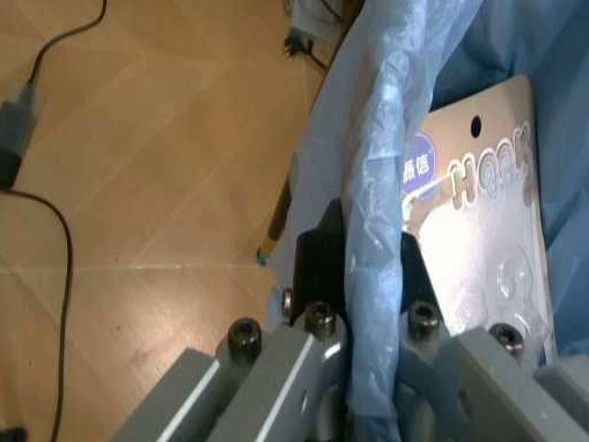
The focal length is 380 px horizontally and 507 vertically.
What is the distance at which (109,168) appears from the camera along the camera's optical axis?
82.3 centimetres

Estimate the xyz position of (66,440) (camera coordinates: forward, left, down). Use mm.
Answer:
(686, 401, 290)

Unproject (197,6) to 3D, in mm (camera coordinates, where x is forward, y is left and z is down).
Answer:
(975, 247, -413)

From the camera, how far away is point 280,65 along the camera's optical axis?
98.0 centimetres

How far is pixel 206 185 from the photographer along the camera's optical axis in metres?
0.857

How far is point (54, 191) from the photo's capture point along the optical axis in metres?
0.790

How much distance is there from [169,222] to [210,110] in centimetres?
22.8

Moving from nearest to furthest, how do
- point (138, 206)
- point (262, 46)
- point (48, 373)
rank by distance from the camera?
point (48, 373) < point (138, 206) < point (262, 46)

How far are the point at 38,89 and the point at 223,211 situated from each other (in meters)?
0.437

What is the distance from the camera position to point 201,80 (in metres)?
0.922

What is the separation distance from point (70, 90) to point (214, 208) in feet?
1.209

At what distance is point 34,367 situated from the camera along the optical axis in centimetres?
70.4

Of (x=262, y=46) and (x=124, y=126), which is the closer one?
(x=124, y=126)

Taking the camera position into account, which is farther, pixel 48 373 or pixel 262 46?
pixel 262 46

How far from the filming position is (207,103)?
910 mm

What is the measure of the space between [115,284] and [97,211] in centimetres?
12.3

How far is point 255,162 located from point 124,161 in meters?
0.282

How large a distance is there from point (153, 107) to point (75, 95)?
15.9cm

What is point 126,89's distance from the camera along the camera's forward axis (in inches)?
34.53

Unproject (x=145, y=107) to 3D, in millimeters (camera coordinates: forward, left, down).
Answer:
(876, 338, -195)

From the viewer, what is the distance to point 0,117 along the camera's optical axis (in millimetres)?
779

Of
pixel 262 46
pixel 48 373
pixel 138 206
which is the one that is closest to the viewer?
pixel 48 373
